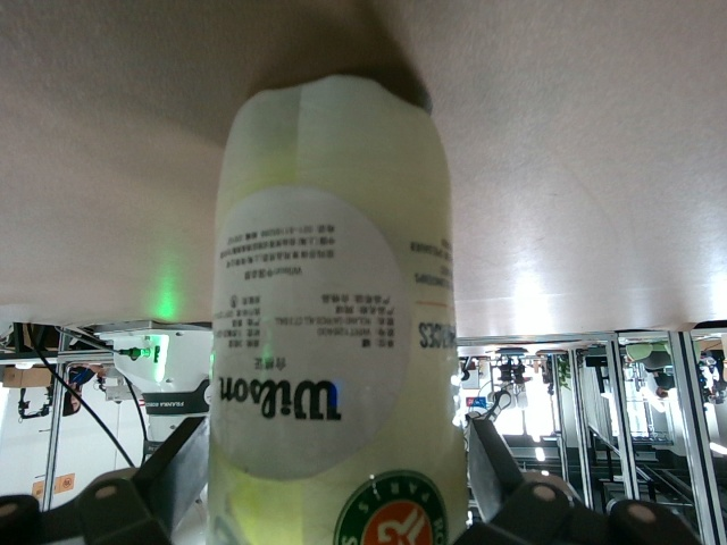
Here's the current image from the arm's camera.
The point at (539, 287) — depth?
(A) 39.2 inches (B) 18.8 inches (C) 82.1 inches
B

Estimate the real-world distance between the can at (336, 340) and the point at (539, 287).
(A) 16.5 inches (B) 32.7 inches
A

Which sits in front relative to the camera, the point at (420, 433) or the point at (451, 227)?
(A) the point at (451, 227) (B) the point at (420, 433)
B

